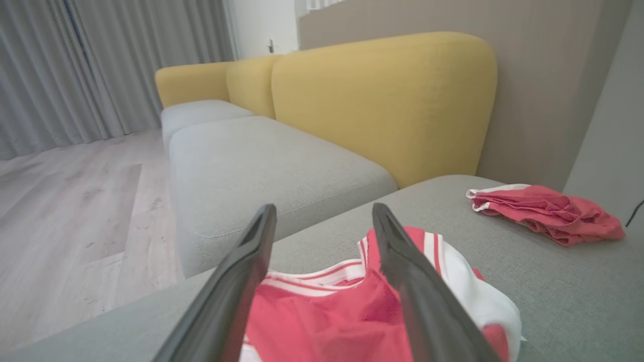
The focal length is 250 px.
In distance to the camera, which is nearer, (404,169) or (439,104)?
(439,104)

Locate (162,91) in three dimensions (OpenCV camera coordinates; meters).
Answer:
(-1.469, -0.927, 2.223)

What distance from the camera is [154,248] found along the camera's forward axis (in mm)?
969

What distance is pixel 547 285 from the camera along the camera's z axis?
27.1cm

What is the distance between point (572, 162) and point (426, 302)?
1015mm

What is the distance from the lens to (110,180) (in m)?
1.640

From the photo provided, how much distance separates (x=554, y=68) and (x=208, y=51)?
3.445 m

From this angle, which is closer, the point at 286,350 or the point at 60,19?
the point at 286,350

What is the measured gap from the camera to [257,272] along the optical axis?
8.0 cm

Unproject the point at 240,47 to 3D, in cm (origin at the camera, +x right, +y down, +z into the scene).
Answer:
(-94.0, -166.0, 278.9)

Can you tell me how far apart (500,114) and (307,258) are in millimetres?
753

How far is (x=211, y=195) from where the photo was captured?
57.4 cm

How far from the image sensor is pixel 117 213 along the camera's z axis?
122.4 centimetres

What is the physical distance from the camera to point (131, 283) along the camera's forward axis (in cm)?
81.2

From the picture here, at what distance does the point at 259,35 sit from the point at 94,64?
1.894m

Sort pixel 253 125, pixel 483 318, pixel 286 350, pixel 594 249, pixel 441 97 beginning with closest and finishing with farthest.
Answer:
pixel 483 318
pixel 286 350
pixel 594 249
pixel 441 97
pixel 253 125

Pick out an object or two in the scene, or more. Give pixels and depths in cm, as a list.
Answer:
- yellow backrest (382, 101): 70.9 cm

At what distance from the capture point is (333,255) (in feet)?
1.110
